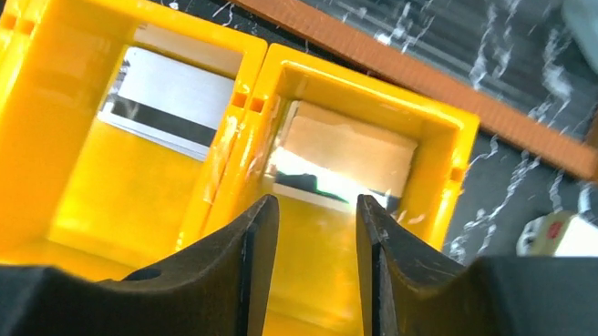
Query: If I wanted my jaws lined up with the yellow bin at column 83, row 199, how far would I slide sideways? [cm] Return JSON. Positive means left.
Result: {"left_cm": 16.0}
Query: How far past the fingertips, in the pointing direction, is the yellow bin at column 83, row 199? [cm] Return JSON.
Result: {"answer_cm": 6.6}
